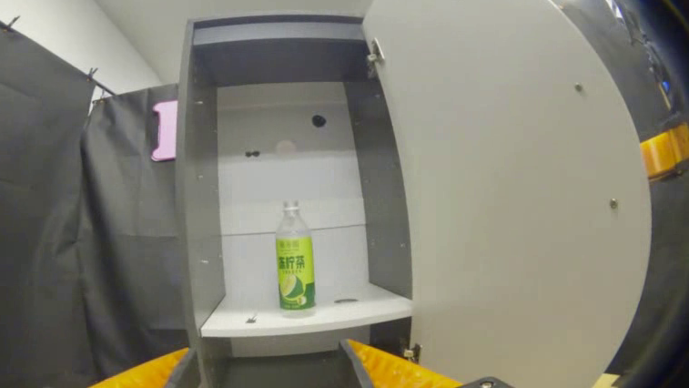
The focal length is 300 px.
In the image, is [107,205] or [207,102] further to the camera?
[107,205]

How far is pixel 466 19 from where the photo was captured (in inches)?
9.64

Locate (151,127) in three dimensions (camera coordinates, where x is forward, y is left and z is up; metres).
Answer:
(1.016, 0.808, 0.339)

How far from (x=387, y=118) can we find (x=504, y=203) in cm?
33.1

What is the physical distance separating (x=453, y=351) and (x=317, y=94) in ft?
2.373

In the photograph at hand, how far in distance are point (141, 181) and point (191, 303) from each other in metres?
0.854

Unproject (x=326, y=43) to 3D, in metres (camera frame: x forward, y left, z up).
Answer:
(0.516, 0.016, 0.342)

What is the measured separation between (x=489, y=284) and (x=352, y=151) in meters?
0.539

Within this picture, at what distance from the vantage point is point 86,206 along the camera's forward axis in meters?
0.789

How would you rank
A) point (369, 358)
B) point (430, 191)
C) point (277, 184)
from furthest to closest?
point (277, 184) > point (430, 191) > point (369, 358)

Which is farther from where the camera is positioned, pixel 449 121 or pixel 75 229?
pixel 75 229

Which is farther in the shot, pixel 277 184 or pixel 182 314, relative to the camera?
pixel 182 314

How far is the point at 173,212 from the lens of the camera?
3.010ft

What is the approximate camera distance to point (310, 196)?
0.690 metres

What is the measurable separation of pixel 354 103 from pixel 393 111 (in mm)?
258

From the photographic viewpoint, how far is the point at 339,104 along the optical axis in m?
0.760

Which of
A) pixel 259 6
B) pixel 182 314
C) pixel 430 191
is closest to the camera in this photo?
pixel 430 191

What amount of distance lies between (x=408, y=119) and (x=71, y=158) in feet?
4.014

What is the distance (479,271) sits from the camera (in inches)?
11.31

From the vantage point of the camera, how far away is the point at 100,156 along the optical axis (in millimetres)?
875

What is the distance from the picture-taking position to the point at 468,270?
1.003ft

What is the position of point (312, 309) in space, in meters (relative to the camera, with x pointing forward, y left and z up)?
(0.437, 0.042, -0.211)

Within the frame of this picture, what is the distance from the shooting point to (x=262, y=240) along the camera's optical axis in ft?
2.108
